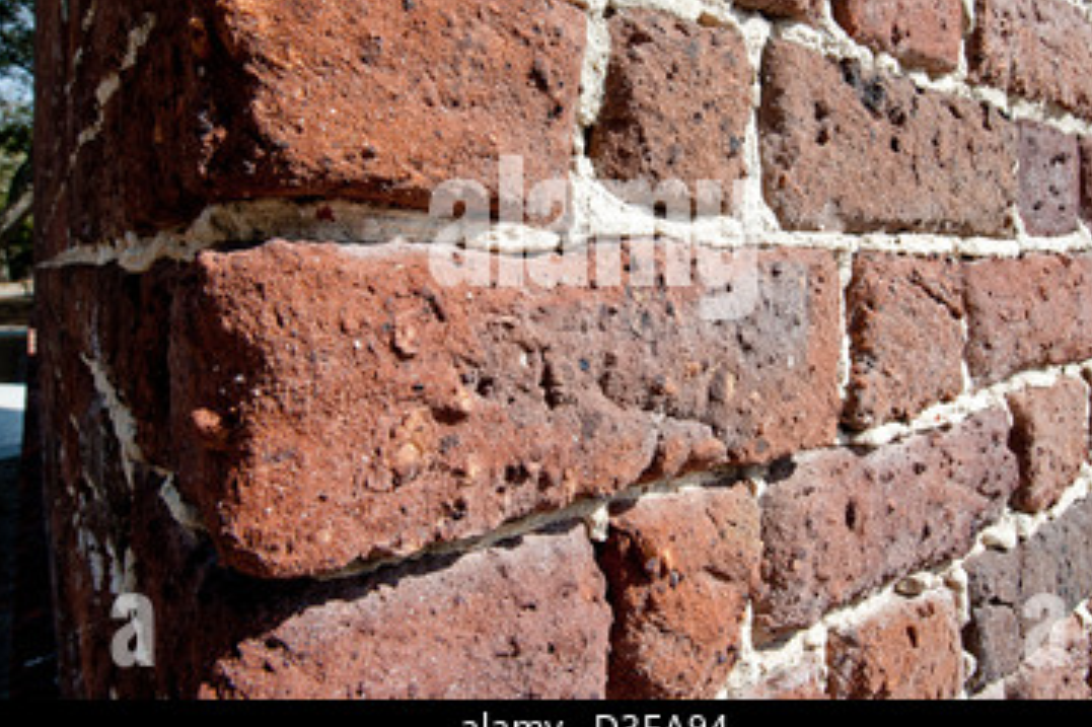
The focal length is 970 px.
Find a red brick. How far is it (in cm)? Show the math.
Position in the image: (469, 390)
Edge pixels: (177, 421), (834, 360)
Size in the image = sqrt((834 - 177)^2 + (421 - 360)^2) = 660 px
True size ≈ 17.0 cm
Depth = focal length * true size / size in the image = 970 * 17.0 / 660 = 25.0 cm
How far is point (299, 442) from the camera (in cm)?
22.5
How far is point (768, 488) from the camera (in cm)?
35.0
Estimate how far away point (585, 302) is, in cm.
28.4
